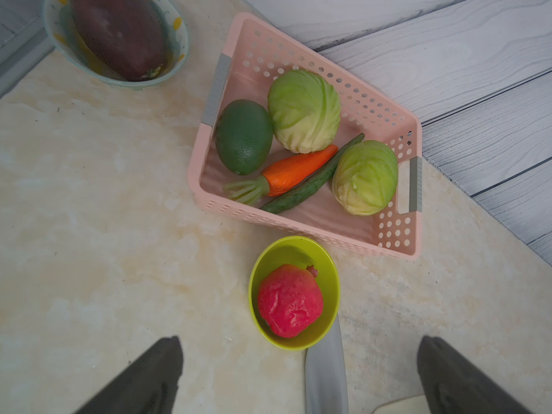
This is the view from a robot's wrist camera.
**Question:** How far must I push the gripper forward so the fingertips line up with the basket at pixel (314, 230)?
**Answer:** 16.9 cm

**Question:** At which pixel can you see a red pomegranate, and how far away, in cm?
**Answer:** (290, 301), 25.0 cm

